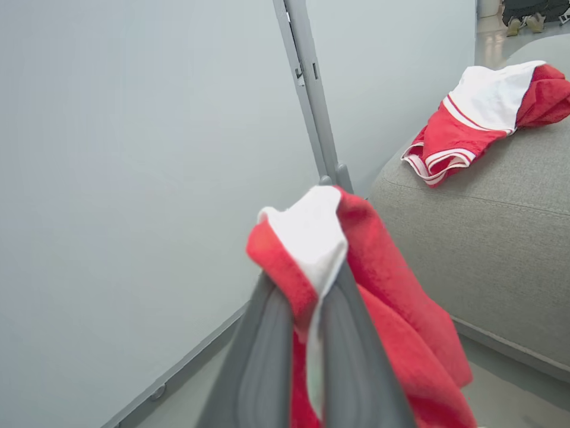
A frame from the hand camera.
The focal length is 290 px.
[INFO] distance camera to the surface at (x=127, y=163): 0.493 m.
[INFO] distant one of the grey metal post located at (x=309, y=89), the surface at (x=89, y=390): The grey metal post located at (x=309, y=89).
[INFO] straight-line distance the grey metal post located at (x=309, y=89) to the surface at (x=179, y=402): 0.776 m.
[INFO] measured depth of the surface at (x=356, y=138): 0.843 m.
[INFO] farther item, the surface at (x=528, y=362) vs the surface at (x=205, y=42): The surface at (x=205, y=42).
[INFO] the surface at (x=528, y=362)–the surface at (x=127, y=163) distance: 0.724 m.
